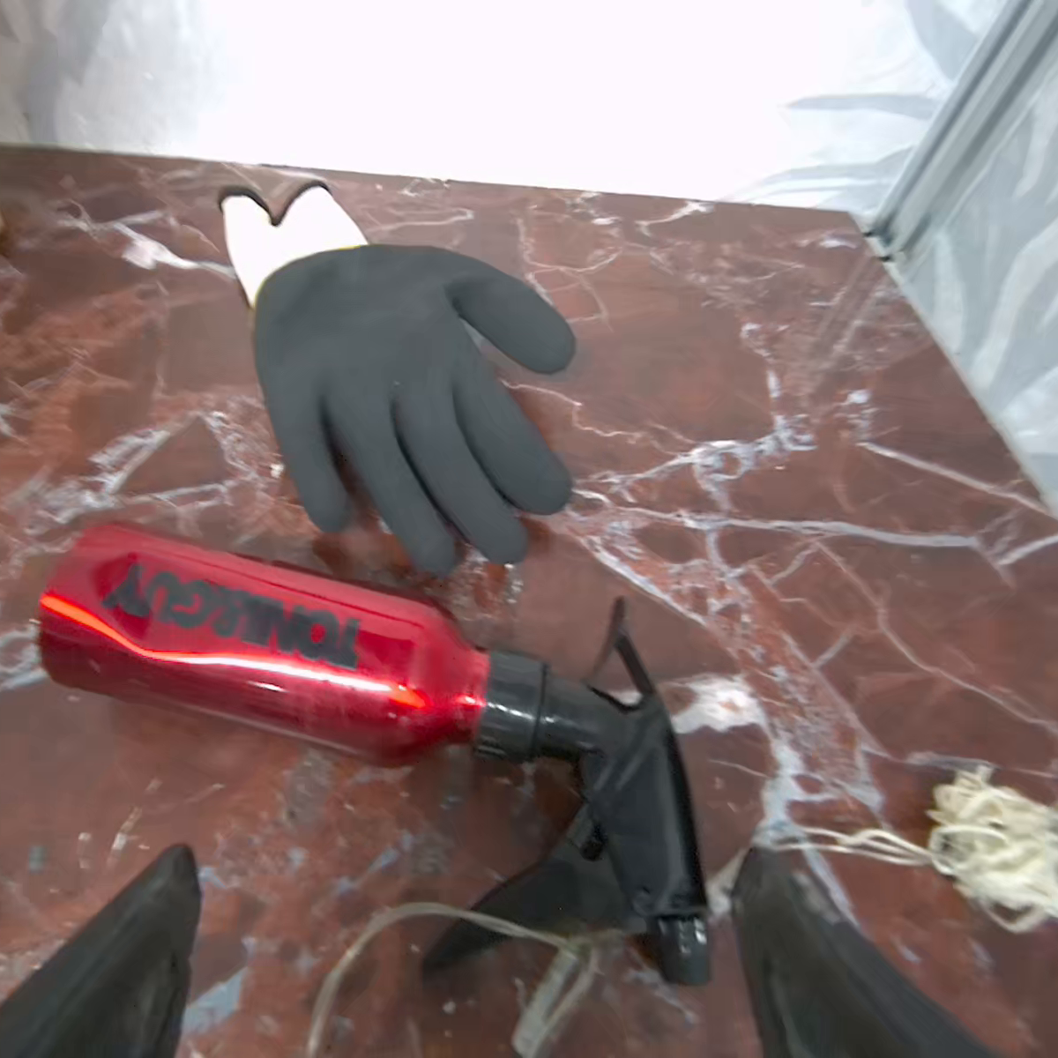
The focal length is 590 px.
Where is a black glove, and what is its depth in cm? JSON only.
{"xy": [395, 393], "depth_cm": 23.4}
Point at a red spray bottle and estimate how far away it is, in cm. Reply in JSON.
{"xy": [265, 651], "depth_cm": 15.8}
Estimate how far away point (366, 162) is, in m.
0.42
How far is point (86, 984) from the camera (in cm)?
6.7
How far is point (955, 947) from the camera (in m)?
0.17
